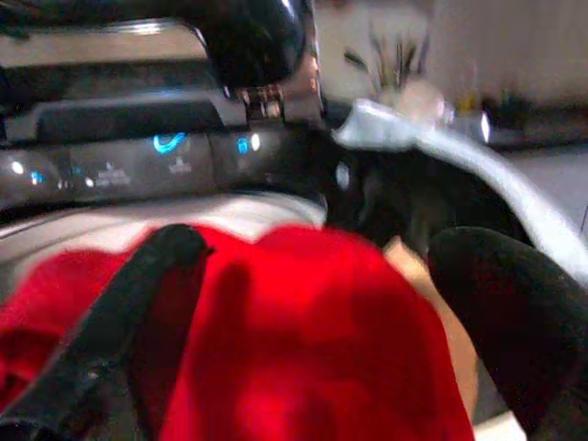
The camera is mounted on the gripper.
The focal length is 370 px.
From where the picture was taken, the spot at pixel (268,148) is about 16.9 in away.
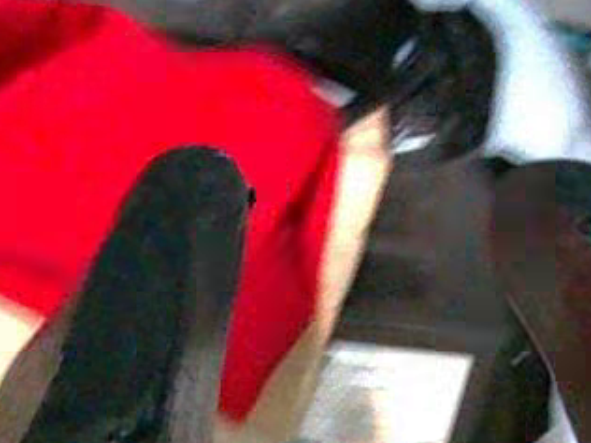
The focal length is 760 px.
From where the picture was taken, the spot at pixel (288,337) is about 9.8 in away.
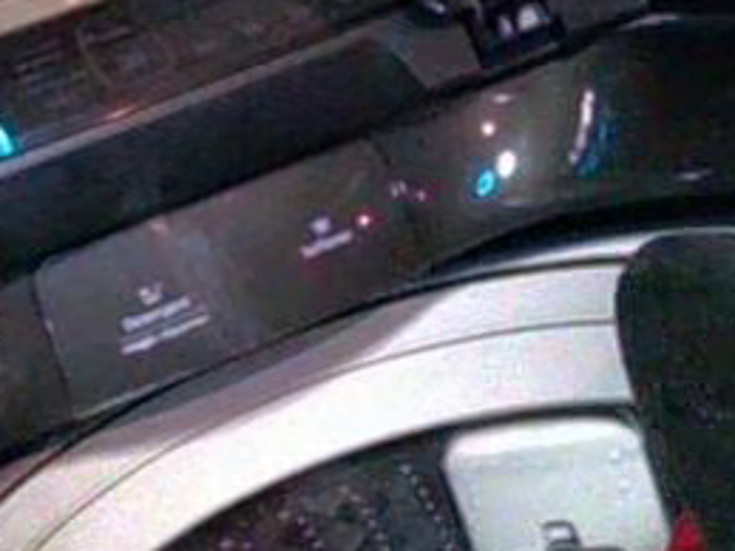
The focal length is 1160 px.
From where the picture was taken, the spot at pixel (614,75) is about 20.8 in away.
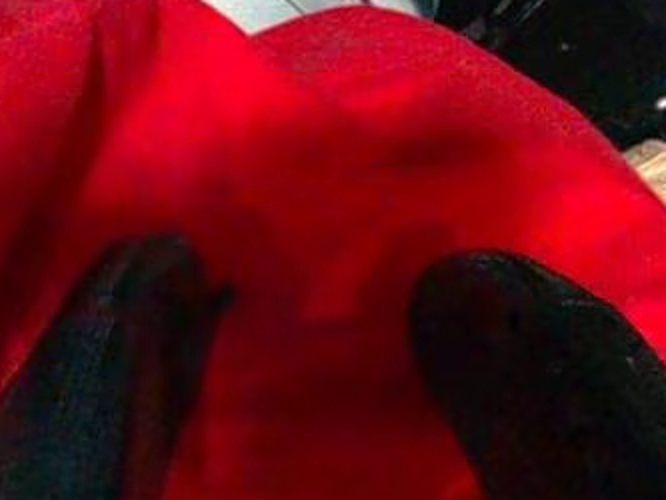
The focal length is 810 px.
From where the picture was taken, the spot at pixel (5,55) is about 3.6 in away.
